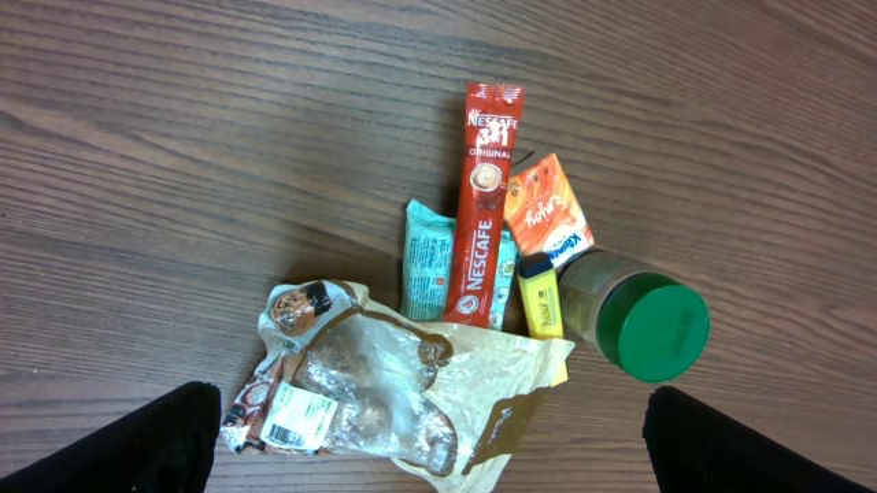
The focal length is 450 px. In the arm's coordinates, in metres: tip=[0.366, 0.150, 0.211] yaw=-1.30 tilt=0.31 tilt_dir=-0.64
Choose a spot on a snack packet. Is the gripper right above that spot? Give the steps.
Snack packet: at (376, 384)
Where the gripper would land: (357, 222)
Error right in the picture ≈ 0.006 m
Error up in the picture ≈ -0.103 m
Picture right, in the arm's axes = (cos(yaw), sin(yaw)) = (cos(-1.30), sin(-1.30)) = (0.267, -0.964)
Picture up, in the arm's axes = (-sin(yaw), cos(yaw)) = (0.964, 0.267)
Move = error right × picture right + error up × picture up = 0.006 × (0.267, -0.964) + (-0.103) × (0.964, 0.267) = (-0.098, -0.033) m
Goal = tip + move = (0.366, 0.150) + (-0.098, -0.033) = (0.268, 0.117) m
Distance to move = √((-0.098)² + (-0.033)²) = 0.103 m
Lined up (within 0.02 m)? 0.103 ≥ 0.02, so no
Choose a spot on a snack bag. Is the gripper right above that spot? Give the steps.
Snack bag: at (546, 221)
Where the gripper would land: (357, 222)
Error right in the picture ≈ 0.125 m
Error up in the picture ≈ 0.001 m
Picture right, in the arm's axes = (cos(yaw), sin(yaw)) = (cos(-1.30), sin(-1.30)) = (0.267, -0.964)
Picture up, in the arm's axes = (-sin(yaw), cos(yaw)) = (0.964, 0.267)
Move = error right × picture right + error up × picture up = 0.125 × (0.267, -0.964) + 0.001 × (0.964, 0.267) = (0.034, -0.120) m
Goal = tip + move = (0.366, 0.150) + (0.034, -0.120) = (0.400, 0.030) m
Distance to move = √(0.034² + (-0.120)²) = 0.125 m
Lined up (within 0.02 m)? 0.125 ≥ 0.02, so no
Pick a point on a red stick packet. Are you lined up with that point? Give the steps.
Red stick packet: at (495, 100)
Where the gripper would land: (357, 222)
Error right in the picture ≈ 0.077 m
Error up in the picture ≈ 0.076 m
Picture right, in the arm's axes = (cos(yaw), sin(yaw)) = (cos(-1.30), sin(-1.30)) = (0.267, -0.964)
Picture up, in the arm's axes = (-sin(yaw), cos(yaw)) = (0.964, 0.267)
Move = error right × picture right + error up × picture up = 0.077 × (0.267, -0.964) + 0.076 × (0.964, 0.267) = (0.094, -0.054) m
Goal = tip + move = (0.366, 0.150) + (0.094, -0.054) = (0.460, 0.096) m
Distance to move = √(0.094² + (-0.054)²) = 0.108 m
Lined up (within 0.02 m)? 0.108 ≥ 0.02, so no
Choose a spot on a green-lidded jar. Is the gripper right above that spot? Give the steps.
Green-lidded jar: at (637, 314)
Where the gripper would land: (357, 222)
Error right in the picture ≈ 0.156 m
Error up in the picture ≈ -0.045 m
Picture right, in the arm's axes = (cos(yaw), sin(yaw)) = (cos(-1.30), sin(-1.30)) = (0.267, -0.964)
Picture up, in the arm's axes = (-sin(yaw), cos(yaw)) = (0.964, 0.267)
Move = error right × picture right + error up × picture up = 0.156 × (0.267, -0.964) + (-0.045) × (0.964, 0.267) = (-0.002, -0.162) m
Goal = tip + move = (0.366, 0.150) + (-0.002, -0.162) = (0.364, -0.012) m
Distance to move = √((-0.002)² + (-0.162)²) = 0.162 m
Lined up (within 0.02 m)? 0.162 ≥ 0.02, so no
